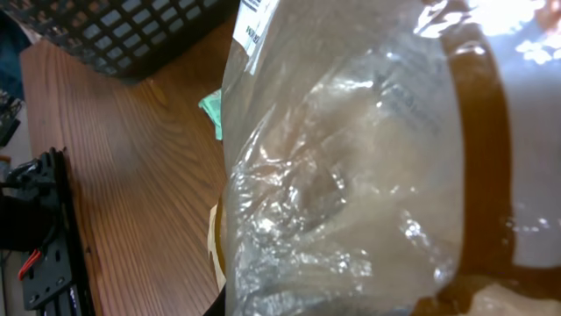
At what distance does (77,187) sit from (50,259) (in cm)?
11.8

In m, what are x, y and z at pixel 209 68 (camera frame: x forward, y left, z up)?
(0.491, 0.117, 0.152)

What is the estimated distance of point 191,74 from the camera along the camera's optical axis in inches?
19.66

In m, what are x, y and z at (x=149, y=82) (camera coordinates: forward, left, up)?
(0.519, 0.236, 0.135)

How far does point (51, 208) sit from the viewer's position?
0.410 metres

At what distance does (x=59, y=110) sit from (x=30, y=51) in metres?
0.284

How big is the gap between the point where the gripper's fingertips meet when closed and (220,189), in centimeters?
29.8

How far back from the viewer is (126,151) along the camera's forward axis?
0.461m

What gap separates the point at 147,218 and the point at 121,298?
0.333 feet

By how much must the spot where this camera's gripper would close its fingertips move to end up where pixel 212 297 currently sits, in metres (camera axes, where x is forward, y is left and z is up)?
(0.230, 0.075, -0.126)

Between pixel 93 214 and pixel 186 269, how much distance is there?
188 millimetres

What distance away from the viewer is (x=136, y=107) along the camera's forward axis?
500 millimetres

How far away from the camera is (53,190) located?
43.1 cm

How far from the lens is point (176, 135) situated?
0.445 m

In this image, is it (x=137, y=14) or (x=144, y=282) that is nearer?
(x=144, y=282)

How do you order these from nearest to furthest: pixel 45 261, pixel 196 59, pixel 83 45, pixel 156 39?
pixel 45 261 < pixel 83 45 < pixel 156 39 < pixel 196 59

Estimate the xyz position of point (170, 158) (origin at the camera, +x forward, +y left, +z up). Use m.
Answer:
(0.429, 0.162, -0.003)

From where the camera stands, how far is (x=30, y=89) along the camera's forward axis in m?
0.624

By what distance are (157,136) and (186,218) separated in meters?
0.156

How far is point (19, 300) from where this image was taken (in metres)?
0.370

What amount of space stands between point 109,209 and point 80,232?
0.054 m

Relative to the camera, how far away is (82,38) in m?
0.415

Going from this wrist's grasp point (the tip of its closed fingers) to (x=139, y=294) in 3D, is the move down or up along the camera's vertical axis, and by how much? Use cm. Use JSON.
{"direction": "down", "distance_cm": 13.5}

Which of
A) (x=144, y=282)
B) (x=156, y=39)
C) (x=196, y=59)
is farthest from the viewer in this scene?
(x=196, y=59)

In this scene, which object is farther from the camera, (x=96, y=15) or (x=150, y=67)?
(x=150, y=67)
